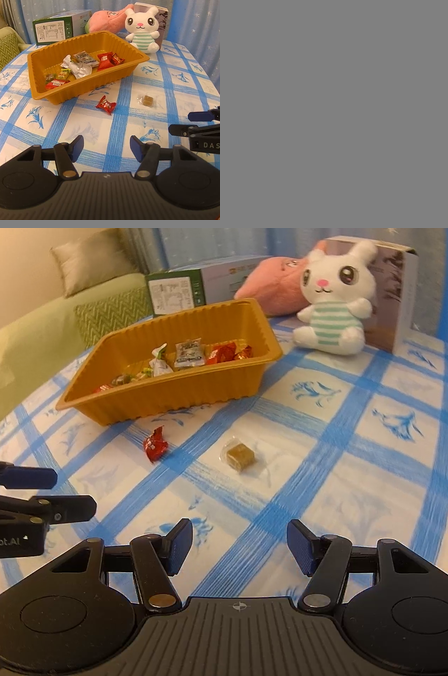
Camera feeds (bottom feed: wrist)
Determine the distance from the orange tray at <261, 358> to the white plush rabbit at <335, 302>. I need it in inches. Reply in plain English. Between the orange tray at <261, 358> and the white plush rabbit at <335, 302>, the distance is 6.9 in.
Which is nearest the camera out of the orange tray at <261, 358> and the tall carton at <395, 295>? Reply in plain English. Looking at the orange tray at <261, 358> and the tall carton at <395, 295>, what sits nearer the lens is the orange tray.
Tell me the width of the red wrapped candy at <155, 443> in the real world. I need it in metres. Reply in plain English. The red wrapped candy at <155, 443> is approximately 0.026 m in width.
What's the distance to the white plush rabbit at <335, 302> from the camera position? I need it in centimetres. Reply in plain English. The white plush rabbit at <335, 302> is at a depth of 30.2 cm.
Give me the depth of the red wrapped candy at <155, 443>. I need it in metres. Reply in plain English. The red wrapped candy at <155, 443> sits 0.260 m from the camera.
